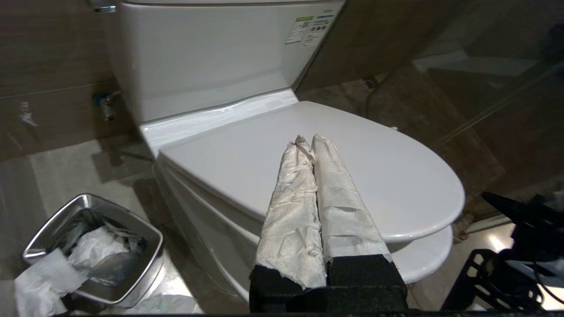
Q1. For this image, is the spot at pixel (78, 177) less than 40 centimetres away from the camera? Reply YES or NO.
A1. NO

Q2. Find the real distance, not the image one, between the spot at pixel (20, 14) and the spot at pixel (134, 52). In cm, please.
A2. 33.5 centimetres

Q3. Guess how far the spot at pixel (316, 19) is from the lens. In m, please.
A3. 0.565 metres

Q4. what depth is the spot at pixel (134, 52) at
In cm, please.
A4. 42.9 centimetres

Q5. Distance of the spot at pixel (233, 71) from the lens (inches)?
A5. 23.1 inches

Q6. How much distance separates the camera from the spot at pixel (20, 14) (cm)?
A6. 55.4 centimetres

